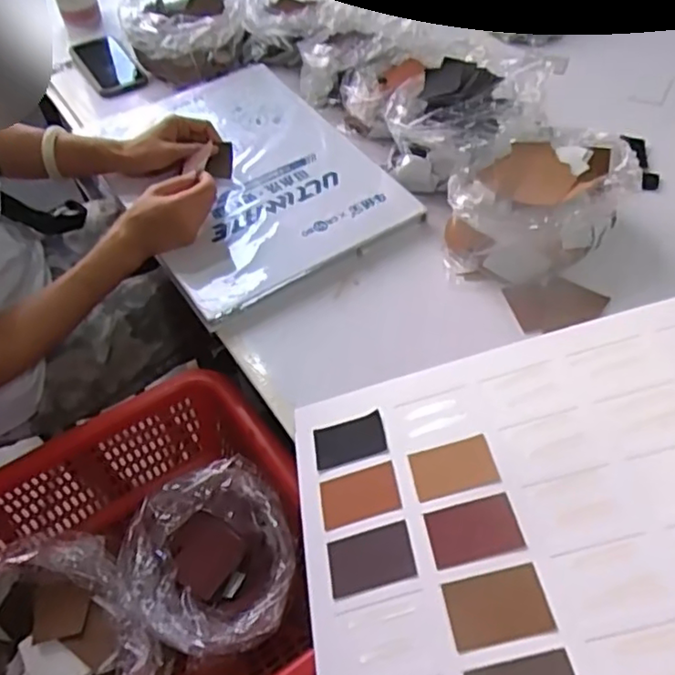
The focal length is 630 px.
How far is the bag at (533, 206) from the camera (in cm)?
73.5
